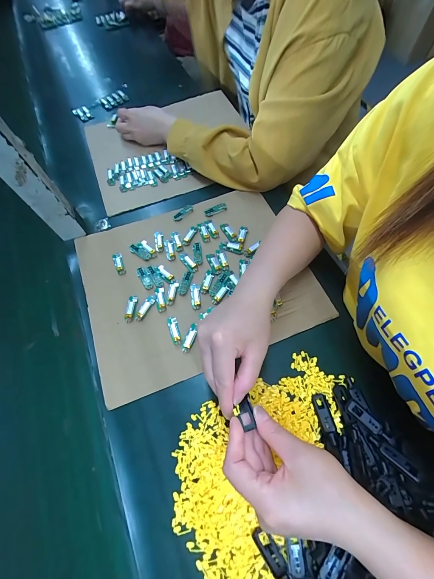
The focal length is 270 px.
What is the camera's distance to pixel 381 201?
0.865 ft

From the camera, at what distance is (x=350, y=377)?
1.164 feet

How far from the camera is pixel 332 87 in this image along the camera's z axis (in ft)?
1.371

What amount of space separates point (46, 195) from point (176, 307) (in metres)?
0.247

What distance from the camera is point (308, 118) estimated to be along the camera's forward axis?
16.54 inches

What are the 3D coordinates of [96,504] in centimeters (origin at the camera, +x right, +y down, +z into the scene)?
(-14.4, 25.6, 32.0)

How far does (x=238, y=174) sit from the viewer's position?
0.492 meters

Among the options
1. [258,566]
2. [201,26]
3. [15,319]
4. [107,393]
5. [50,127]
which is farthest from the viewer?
[201,26]

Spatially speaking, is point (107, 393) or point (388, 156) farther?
point (107, 393)

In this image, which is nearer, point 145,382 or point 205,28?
point 145,382

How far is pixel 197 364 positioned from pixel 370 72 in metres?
0.578

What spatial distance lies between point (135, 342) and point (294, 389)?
0.234 metres

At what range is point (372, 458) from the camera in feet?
1.036

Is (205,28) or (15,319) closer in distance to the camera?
(15,319)

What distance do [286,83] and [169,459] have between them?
535mm

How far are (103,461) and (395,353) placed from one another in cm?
35.9

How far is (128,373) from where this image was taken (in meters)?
0.376

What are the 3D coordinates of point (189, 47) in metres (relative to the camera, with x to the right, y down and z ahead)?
(-0.084, -0.728, 0.807)

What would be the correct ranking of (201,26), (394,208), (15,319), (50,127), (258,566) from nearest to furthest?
(394,208) < (258,566) < (15,319) < (50,127) < (201,26)

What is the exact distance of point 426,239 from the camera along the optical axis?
202mm

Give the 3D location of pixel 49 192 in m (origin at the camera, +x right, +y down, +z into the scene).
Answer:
(-0.243, -0.140, 0.387)

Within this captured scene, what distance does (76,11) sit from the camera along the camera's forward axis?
86.0 centimetres

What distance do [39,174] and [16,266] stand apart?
19.3cm
